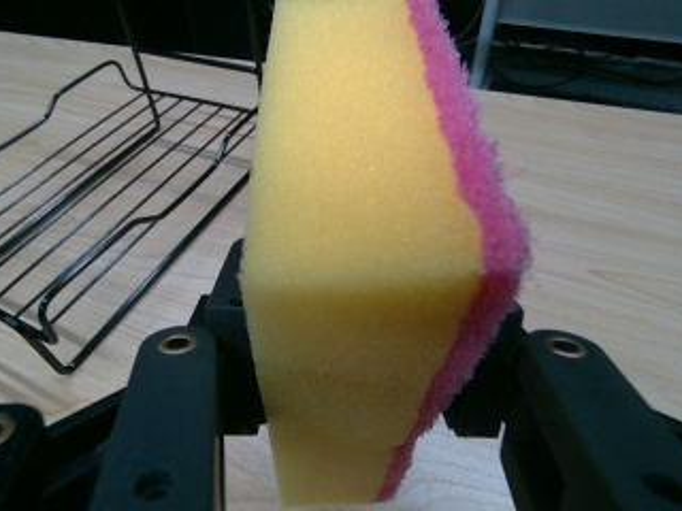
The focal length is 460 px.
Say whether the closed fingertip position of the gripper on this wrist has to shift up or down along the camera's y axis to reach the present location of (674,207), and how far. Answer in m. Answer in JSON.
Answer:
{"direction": "up", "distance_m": 0.034}

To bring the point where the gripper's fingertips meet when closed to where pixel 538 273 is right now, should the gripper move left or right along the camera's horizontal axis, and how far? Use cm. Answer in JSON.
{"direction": "right", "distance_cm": 10.2}

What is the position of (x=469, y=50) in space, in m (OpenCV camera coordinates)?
(0.481, -0.774, 1.776)

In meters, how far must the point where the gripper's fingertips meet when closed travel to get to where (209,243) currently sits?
0.178

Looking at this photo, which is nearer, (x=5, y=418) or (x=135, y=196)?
(x=5, y=418)

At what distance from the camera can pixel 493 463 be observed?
18.5 cm

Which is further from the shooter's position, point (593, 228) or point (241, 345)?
point (593, 228)

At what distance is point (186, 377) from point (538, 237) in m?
0.244

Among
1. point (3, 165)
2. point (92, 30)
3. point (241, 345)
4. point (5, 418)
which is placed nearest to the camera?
point (5, 418)

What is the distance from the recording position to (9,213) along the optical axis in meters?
0.300

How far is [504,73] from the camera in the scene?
1.744m

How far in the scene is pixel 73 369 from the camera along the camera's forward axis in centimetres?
21.5

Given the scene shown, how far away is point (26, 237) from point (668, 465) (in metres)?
0.332

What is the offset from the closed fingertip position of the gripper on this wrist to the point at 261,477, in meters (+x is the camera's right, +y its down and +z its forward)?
(-0.032, 0.082, 0.069)

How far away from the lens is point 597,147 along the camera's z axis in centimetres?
32.4

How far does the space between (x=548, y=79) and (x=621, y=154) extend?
1589 mm

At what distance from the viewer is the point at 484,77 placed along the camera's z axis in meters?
1.547

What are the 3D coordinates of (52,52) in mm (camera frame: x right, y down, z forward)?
(-317, -224, 482)

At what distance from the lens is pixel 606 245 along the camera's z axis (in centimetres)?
26.2

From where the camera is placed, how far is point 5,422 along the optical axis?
57mm

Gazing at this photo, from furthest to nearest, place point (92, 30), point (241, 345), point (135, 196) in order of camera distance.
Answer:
point (92, 30) → point (135, 196) → point (241, 345)

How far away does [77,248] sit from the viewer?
10.80 inches

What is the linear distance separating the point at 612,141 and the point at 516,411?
1.023 feet

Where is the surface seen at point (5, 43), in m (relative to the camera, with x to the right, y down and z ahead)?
(-0.388, -0.246, 0.504)

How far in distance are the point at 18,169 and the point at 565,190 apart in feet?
1.273

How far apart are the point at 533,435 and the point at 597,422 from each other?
1.5 cm

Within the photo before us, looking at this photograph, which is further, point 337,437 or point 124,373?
point 124,373
